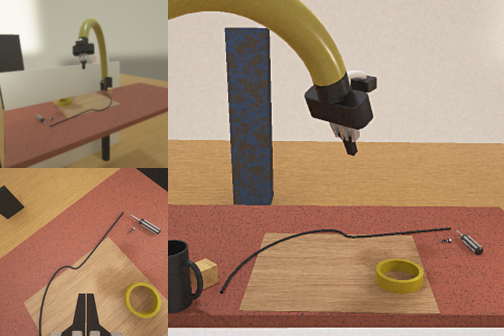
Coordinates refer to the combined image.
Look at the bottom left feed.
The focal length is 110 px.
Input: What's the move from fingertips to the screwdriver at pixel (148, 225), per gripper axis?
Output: Right by 20 cm; up by 7 cm; forward by 27 cm.
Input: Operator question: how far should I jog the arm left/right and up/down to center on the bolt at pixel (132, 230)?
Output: Right by 16 cm; up by 6 cm.
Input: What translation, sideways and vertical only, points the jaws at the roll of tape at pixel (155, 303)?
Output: Right by 19 cm; down by 14 cm.
